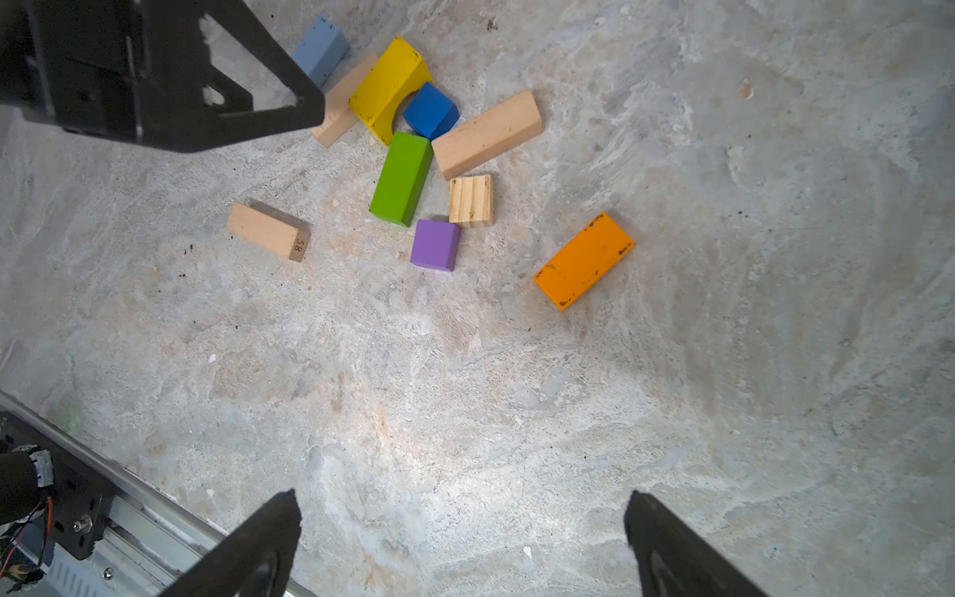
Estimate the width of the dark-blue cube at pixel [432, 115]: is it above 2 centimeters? Yes
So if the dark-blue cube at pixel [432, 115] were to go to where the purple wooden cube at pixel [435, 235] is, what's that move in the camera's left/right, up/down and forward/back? 0.3 centimeters to the right; 8.4 centimeters down; 0.6 centimeters back
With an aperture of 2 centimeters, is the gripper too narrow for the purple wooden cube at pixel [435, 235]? Yes
